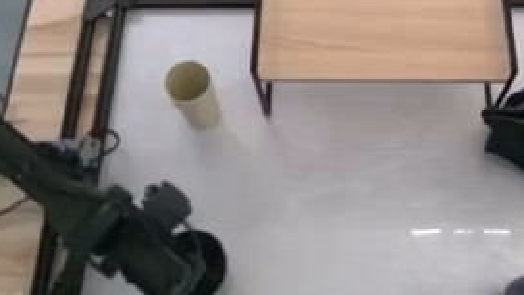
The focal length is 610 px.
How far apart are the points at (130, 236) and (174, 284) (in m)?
0.08
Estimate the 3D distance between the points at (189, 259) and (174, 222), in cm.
5.5
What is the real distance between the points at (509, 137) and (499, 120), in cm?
2.8
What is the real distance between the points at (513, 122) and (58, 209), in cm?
57.5
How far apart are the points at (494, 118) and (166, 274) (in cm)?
46.8
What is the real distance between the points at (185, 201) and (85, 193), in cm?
17.9
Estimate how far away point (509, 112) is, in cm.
86.7
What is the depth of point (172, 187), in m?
0.85
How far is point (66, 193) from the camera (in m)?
0.67
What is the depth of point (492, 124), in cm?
84.5
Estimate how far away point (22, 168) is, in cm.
66.3
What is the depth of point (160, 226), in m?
0.81
